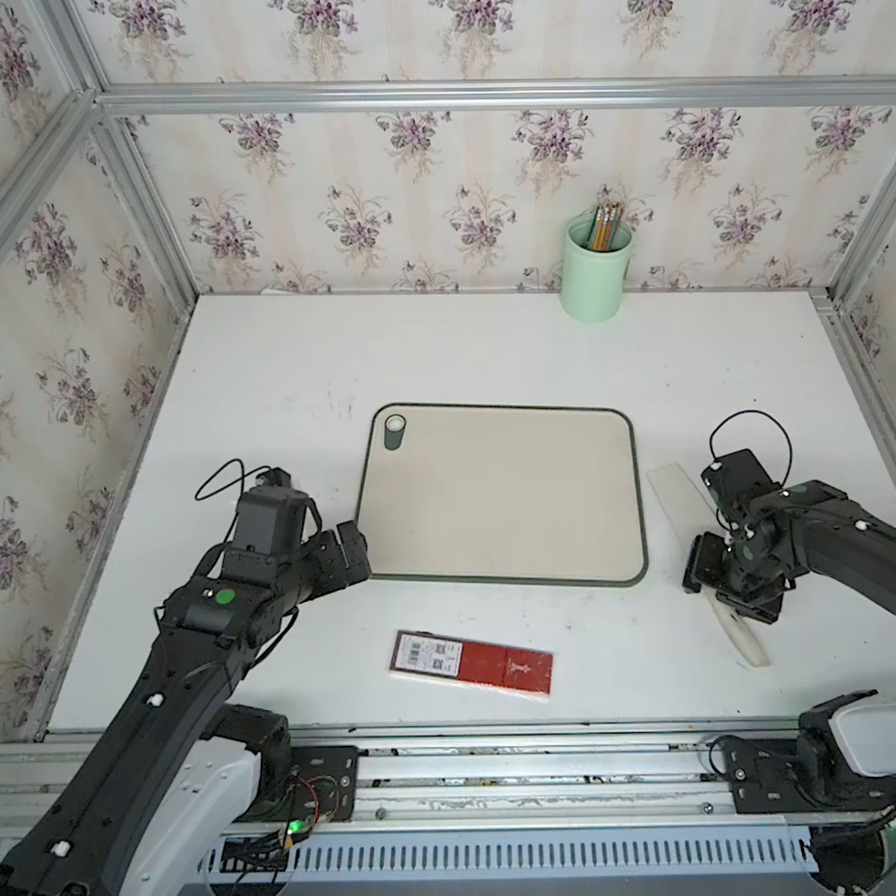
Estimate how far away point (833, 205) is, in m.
1.152
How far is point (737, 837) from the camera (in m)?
0.722
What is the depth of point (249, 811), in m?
0.623
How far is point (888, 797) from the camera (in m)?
0.735
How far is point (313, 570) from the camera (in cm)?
72.2
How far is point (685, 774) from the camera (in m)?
0.763
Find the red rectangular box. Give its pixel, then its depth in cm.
(504, 666), 81.2 cm
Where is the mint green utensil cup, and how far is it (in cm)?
(593, 280), 114.0 cm
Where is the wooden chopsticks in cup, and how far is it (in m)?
(605, 218), 1.106 m
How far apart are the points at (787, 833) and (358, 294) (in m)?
0.990
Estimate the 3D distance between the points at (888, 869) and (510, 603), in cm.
46.7
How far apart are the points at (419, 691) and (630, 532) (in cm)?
33.6
